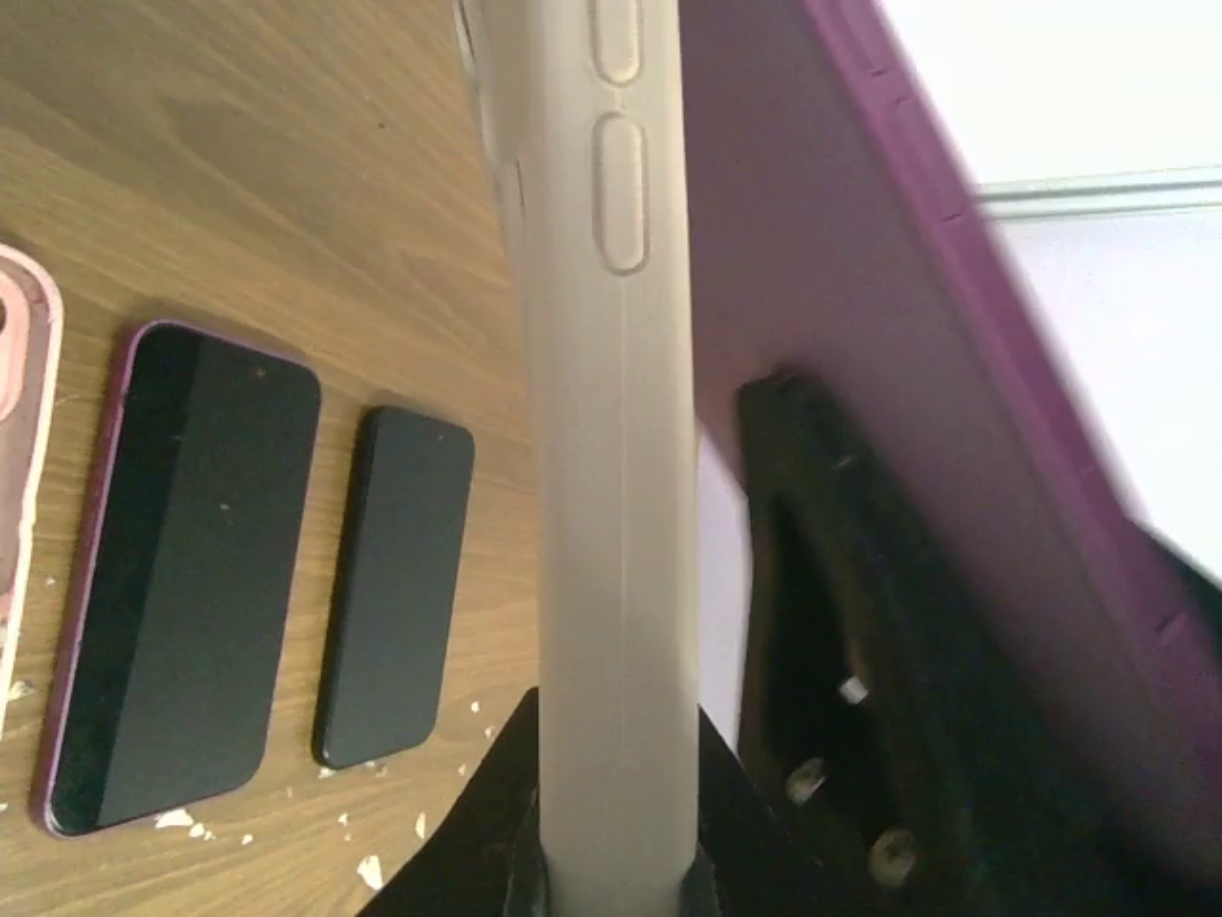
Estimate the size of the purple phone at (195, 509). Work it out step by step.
Actual size ~ 14.5 cm
Opposite edges: (140, 815), (227, 338)
Size in pixels = sqrt((227 - 140)**2 + (815 - 338)**2) = 485 px
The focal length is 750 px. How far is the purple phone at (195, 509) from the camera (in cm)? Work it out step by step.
Distance = focal length * actual size / size in pixels = 750 * 14.5 / 485 = 22.4 cm
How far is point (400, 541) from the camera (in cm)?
31.6
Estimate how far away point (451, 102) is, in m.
0.344
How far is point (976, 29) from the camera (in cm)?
49.7
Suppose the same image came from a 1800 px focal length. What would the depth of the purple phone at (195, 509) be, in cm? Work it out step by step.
Distance = focal length * actual size / size in pixels = 1800 * 14.5 / 485 = 53.8 cm
